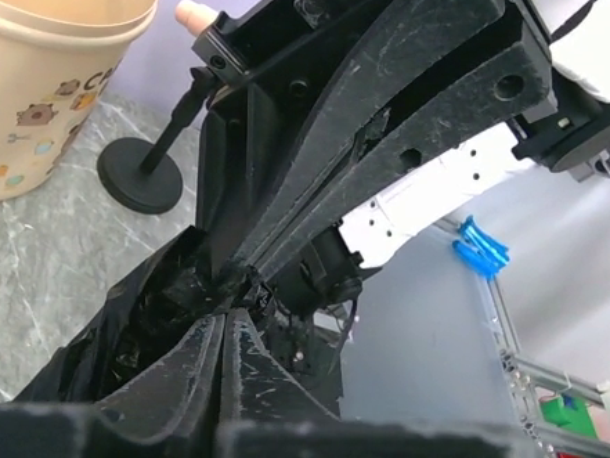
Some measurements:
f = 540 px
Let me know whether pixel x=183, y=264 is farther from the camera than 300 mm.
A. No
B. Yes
A.
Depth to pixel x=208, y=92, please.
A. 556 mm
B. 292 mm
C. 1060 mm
A.
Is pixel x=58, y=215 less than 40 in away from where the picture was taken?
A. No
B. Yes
B.
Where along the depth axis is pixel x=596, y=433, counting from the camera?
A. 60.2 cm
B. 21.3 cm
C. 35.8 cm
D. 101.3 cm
D.
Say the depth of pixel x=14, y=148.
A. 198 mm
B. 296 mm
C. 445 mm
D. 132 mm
C.
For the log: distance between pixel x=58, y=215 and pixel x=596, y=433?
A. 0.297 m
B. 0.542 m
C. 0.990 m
C.
